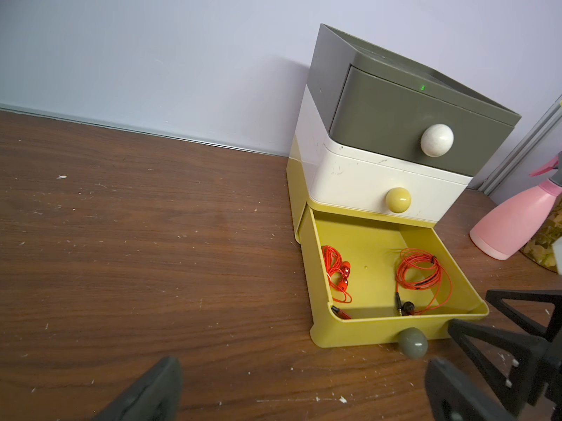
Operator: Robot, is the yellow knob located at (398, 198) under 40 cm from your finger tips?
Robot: Yes
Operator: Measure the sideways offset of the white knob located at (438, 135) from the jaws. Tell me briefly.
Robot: Something like 12.6 cm right.
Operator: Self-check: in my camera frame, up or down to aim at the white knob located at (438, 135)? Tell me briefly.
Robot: Nudge it up.
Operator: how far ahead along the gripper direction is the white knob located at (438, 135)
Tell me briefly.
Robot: Around 18.1 cm to go.
